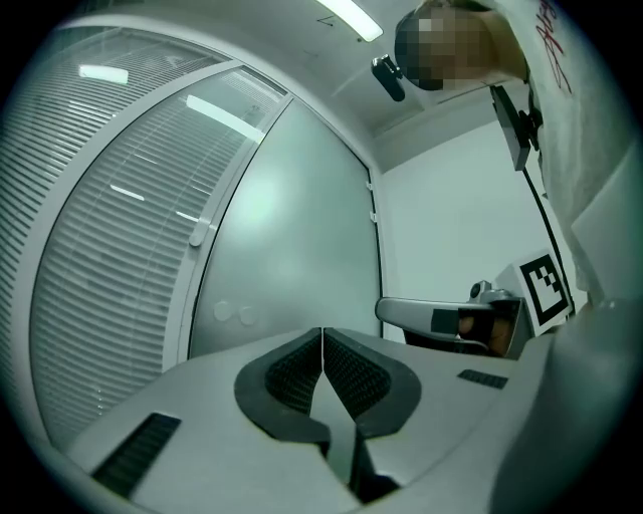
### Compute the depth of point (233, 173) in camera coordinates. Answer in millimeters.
404 millimeters

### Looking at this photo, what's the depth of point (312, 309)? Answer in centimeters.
50.8 centimeters

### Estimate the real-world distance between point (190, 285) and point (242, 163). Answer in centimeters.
40.9 centimeters

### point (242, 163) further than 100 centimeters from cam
nope

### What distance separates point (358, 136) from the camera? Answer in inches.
50.9 inches

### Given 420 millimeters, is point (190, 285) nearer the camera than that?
yep

